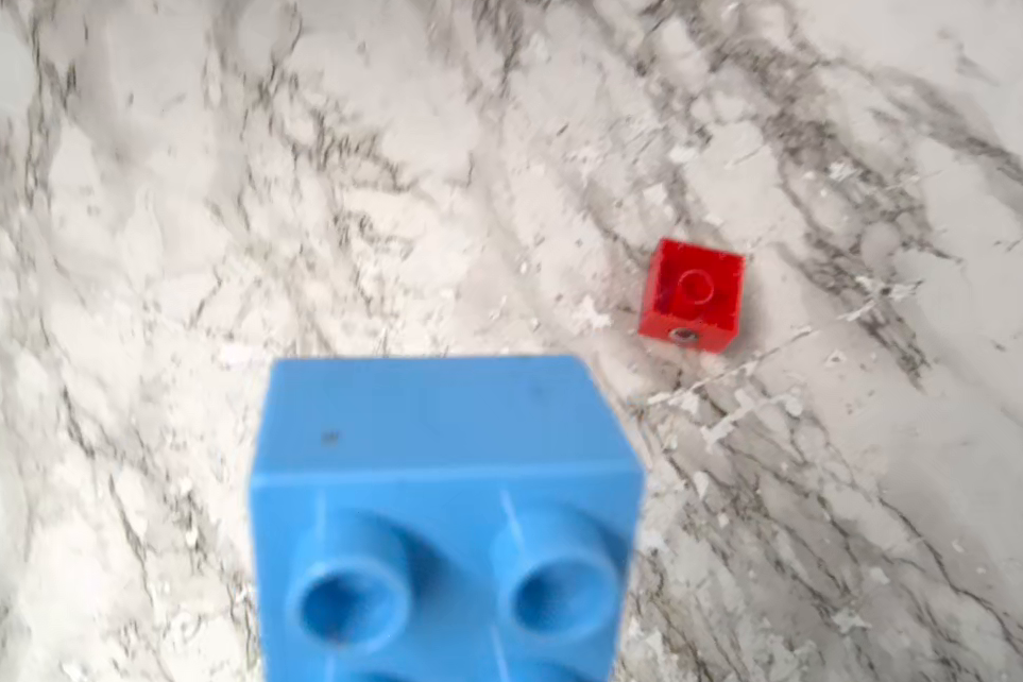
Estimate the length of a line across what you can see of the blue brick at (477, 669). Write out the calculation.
Physical size ≈ 3.0 cm
Endpoints: (266, 669), (610, 669)
Size in the image = 610 − 266 = 344 px
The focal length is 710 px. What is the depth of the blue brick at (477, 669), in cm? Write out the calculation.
Distance = focal length × physical size ÷ size in the image = 710 × 3.0 ÷ 344 = 6.2 cm
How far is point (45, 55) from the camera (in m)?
0.340
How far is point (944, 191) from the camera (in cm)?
30.2
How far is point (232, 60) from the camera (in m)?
0.336
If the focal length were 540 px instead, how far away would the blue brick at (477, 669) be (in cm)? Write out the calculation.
Distance = focal length × physical size ÷ size in the image = 540 × 3.0 ÷ 344 = 4.7 cm
